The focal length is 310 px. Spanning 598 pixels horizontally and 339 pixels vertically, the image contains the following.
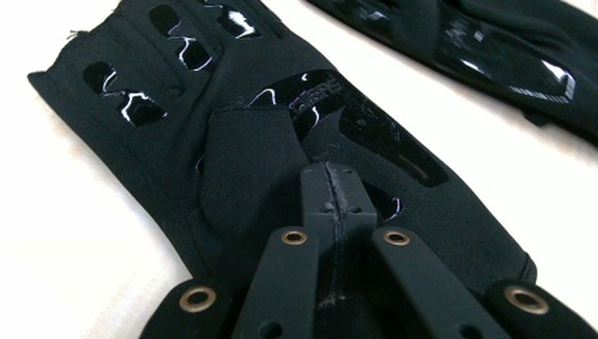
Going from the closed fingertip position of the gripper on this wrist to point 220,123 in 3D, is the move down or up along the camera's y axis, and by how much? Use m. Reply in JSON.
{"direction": "up", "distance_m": 0.025}

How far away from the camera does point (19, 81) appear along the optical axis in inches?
4.01

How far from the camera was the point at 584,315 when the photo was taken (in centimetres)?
12.7

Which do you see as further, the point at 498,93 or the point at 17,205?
the point at 498,93

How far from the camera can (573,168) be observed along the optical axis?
0.509 ft

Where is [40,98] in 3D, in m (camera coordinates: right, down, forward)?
(-0.081, -0.022, 0.095)

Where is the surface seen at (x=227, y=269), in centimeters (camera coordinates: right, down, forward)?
(-2.1, 2.9, 8.8)

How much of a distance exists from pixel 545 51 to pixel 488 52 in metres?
0.033

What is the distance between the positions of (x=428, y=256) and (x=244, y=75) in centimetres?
10.2

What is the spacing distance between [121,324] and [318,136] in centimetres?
9.2

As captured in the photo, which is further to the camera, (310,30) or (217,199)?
(310,30)

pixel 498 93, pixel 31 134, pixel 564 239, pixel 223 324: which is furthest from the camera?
pixel 498 93

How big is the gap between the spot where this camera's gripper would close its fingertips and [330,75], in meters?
0.054

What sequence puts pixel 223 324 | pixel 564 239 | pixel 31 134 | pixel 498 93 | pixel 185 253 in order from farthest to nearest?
pixel 498 93, pixel 564 239, pixel 31 134, pixel 185 253, pixel 223 324

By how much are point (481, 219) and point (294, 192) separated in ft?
0.221

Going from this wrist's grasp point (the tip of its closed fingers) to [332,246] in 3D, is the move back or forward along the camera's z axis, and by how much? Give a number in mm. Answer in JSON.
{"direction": "back", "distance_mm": 34}

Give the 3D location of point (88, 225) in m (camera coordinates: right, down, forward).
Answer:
(-0.072, 0.019, 0.104)

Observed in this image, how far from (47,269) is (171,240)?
0.150 ft

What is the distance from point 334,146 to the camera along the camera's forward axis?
11.9 cm

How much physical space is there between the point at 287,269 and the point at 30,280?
89mm

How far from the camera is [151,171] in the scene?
96 mm

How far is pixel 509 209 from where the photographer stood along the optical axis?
0.457 ft

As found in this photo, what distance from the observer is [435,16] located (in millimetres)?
166

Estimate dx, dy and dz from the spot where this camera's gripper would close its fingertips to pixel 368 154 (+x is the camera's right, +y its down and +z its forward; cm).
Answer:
(1.7, -1.3, 0.4)

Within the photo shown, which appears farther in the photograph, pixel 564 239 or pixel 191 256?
pixel 564 239

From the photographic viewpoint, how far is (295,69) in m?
0.135

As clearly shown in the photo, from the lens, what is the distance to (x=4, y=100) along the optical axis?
113 millimetres
